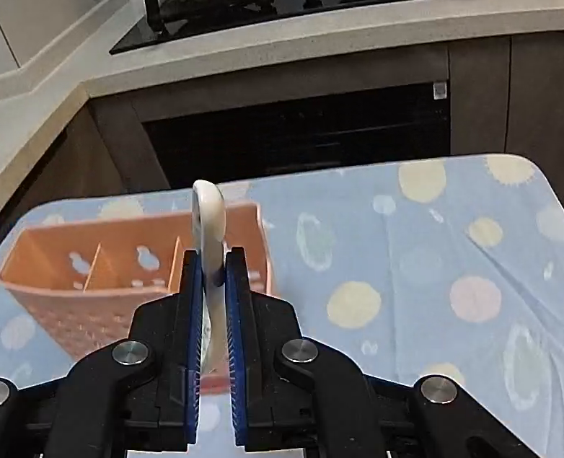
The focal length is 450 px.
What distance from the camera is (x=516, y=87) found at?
699mm

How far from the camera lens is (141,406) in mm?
72

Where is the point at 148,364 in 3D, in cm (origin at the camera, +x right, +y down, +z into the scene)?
(-2.3, 2.6, 7.7)

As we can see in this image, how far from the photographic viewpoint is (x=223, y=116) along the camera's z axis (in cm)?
80.1

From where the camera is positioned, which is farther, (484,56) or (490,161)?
(484,56)

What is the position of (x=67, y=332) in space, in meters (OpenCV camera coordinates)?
(-0.151, 0.081, 0.294)

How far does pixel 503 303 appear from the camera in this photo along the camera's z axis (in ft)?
1.133

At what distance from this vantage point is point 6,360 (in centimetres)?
38.2

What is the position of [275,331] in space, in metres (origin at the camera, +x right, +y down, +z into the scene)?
(-0.001, 0.022, 0.095)

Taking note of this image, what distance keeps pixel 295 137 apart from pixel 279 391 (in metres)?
0.772

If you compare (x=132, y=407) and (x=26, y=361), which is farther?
(x=26, y=361)

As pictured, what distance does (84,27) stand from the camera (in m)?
0.944

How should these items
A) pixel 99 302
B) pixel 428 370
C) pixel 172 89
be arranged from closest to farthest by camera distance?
pixel 99 302
pixel 428 370
pixel 172 89

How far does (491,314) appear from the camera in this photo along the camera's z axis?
1.118 feet

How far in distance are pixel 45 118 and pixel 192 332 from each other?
70.4 centimetres

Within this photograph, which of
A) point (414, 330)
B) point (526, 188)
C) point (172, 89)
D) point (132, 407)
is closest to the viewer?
point (132, 407)

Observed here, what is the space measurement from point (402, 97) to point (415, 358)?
1.754 ft

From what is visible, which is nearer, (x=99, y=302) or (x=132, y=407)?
(x=132, y=407)

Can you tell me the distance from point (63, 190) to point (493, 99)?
78.8 centimetres

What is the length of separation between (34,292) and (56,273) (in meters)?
0.072

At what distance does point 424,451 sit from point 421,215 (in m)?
0.383

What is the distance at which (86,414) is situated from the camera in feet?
0.208

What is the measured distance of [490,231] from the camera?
0.400 meters
